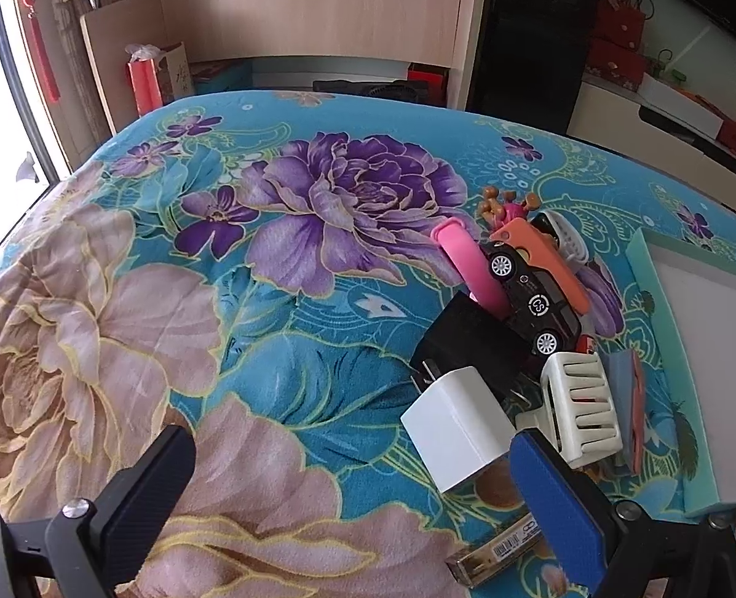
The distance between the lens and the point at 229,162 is 0.32 m.
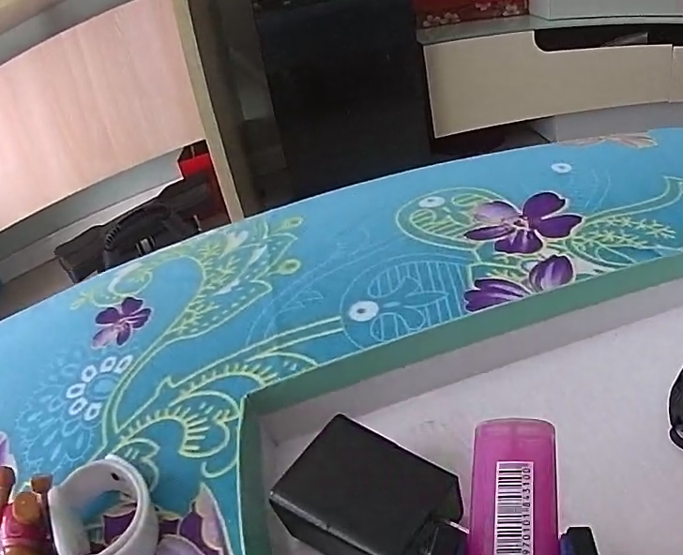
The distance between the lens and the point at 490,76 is 1.24 m.
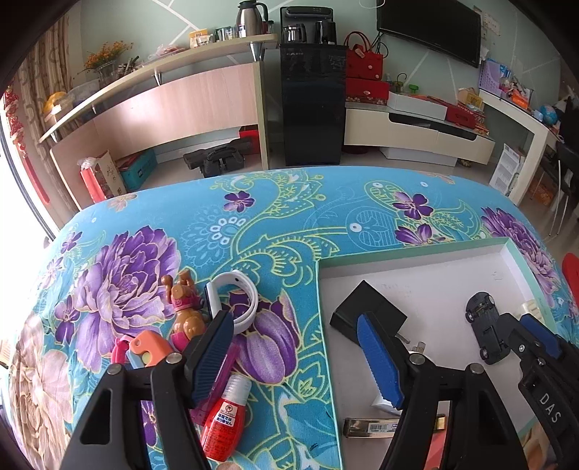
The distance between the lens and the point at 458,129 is 1.03 m.
